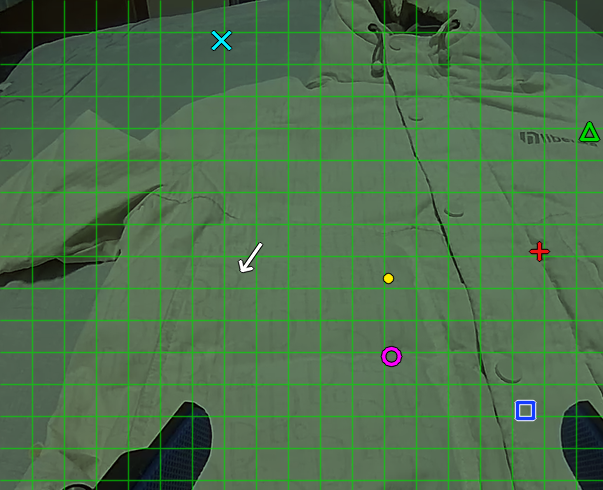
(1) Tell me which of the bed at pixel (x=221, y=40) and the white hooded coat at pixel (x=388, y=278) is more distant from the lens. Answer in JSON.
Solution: {"answer": "bed"}
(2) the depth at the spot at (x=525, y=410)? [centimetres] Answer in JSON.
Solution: {"answer_cm": 18}
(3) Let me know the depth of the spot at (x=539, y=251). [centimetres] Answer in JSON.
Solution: {"answer_cm": 26}
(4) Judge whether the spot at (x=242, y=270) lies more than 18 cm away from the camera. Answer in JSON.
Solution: {"answer": true}
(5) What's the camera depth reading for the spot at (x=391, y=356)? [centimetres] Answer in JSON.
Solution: {"answer_cm": 21}
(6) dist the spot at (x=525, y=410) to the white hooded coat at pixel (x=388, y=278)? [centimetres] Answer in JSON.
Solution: {"answer_cm": 11}
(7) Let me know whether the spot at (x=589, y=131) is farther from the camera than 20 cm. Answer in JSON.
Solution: {"answer": true}
